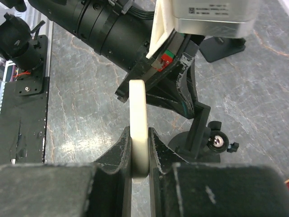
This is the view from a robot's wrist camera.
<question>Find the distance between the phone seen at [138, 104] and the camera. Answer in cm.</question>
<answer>12 centimetres.</answer>
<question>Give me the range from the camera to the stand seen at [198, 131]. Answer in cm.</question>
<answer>20 centimetres.</answer>
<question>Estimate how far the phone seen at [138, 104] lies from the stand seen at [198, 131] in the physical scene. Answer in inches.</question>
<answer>4 inches.</answer>
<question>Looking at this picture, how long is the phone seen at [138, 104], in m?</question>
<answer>0.07 metres.</answer>
